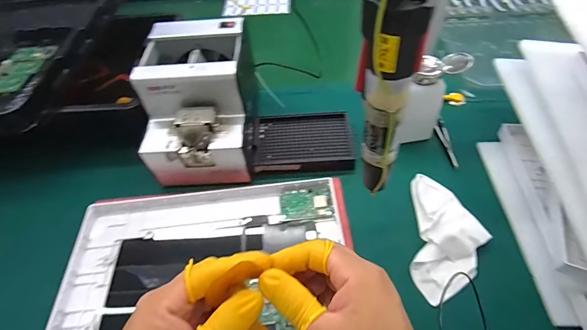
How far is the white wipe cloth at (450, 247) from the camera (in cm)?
38.8
